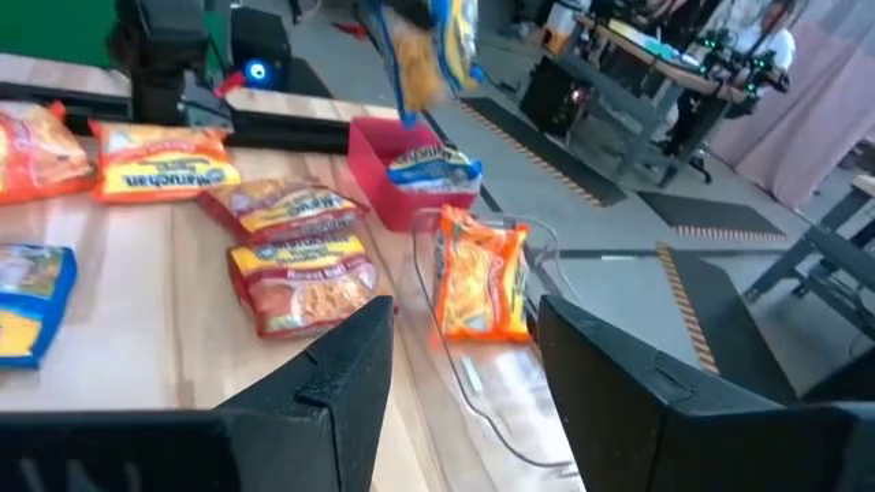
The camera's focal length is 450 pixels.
If the blue-marked Maruchan packet at (37, 267) is towed to the left on screen, is it being pulled toward the crinkly blue-and-yellow packet at (432, 67)?
[A] no
[B] yes
A
Between the crinkly blue-and-yellow packet at (432, 67) and the blue-marked Maruchan packet at (37, 267), which has the smaller pixel column number, counting from the image's left edge: the blue-marked Maruchan packet at (37, 267) or the crinkly blue-and-yellow packet at (432, 67)?
[A] the crinkly blue-and-yellow packet
[B] the blue-marked Maruchan packet
B
